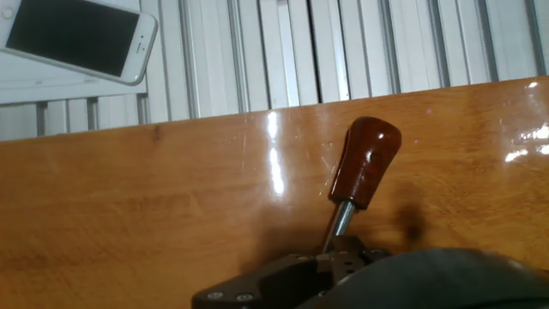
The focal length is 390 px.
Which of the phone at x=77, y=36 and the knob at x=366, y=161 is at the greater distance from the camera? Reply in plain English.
From the camera's viewpoint, the farther of the phone at x=77, y=36 and the knob at x=366, y=161 is the phone.
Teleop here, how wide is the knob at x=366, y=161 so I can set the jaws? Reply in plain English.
The width of the knob at x=366, y=161 is 3.7 cm.
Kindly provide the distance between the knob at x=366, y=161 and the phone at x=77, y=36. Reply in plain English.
The actual distance between the knob at x=366, y=161 and the phone at x=77, y=36 is close to 27.6 cm.
